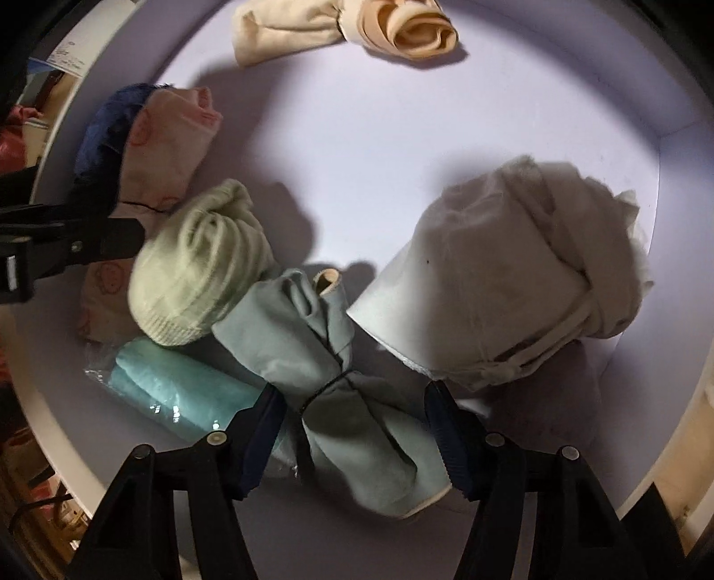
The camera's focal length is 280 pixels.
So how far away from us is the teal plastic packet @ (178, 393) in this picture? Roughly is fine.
It's about 11 cm away.

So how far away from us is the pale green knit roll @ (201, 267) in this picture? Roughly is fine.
It's about 9 cm away.

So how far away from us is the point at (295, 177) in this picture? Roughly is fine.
It's about 13 cm away.

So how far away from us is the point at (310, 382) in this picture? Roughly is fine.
It's about 10 cm away.

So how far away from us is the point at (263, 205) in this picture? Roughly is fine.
It's about 14 cm away.

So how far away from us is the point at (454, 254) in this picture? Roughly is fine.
It's about 9 cm away.

